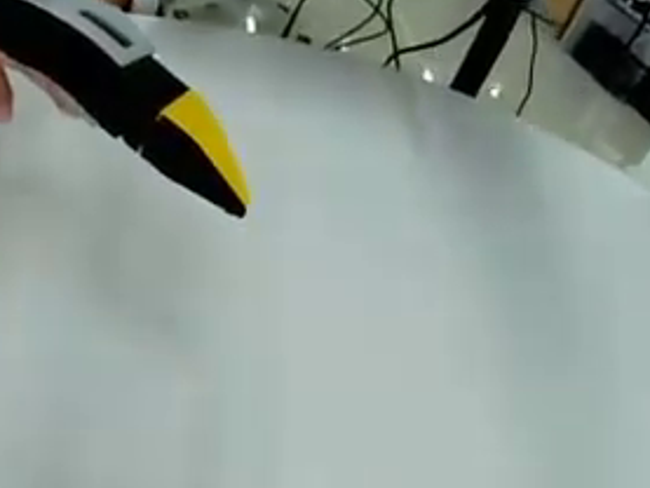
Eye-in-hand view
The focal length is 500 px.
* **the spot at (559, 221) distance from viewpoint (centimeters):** 40
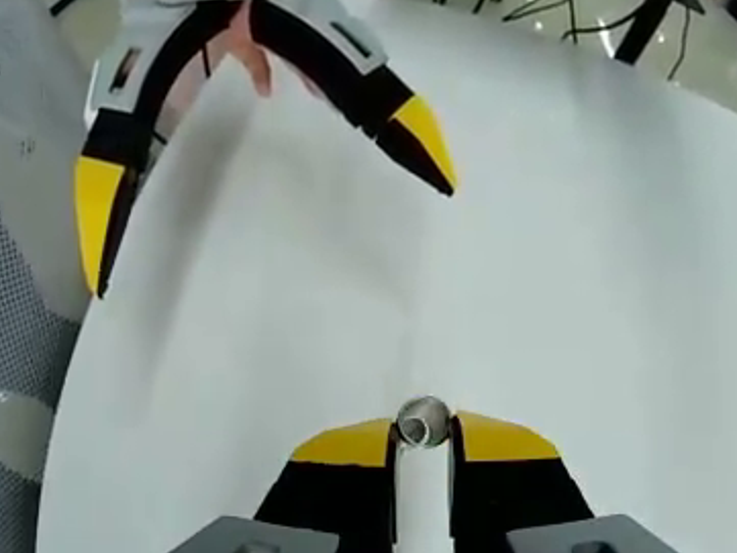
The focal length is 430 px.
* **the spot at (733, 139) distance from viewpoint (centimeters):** 38
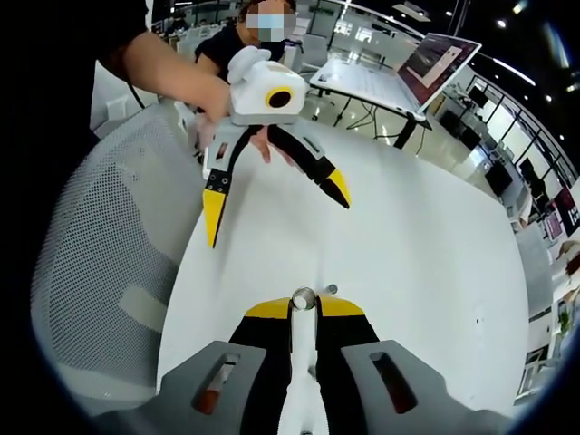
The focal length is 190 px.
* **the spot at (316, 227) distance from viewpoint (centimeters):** 30
